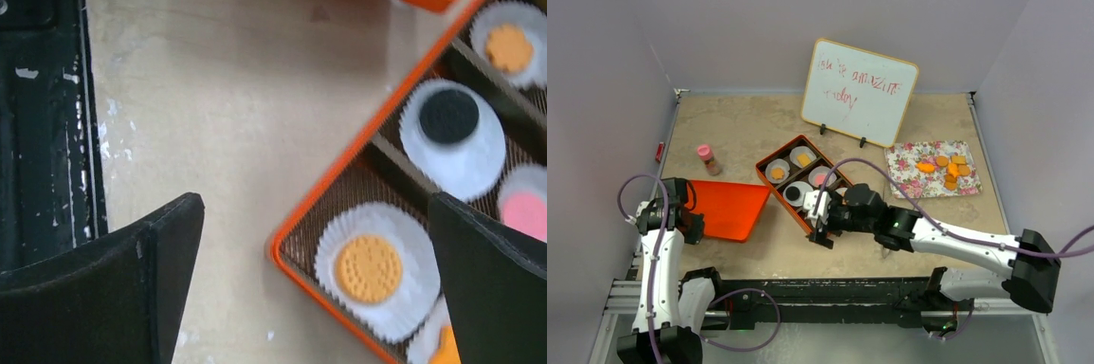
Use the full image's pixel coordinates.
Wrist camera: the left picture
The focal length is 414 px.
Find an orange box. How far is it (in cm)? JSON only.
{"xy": [355, 152], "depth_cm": 26.6}
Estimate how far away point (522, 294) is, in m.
0.08
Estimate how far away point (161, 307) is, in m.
0.11
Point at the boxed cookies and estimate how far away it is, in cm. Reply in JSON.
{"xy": [370, 268], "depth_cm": 29.2}
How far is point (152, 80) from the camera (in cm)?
30.4
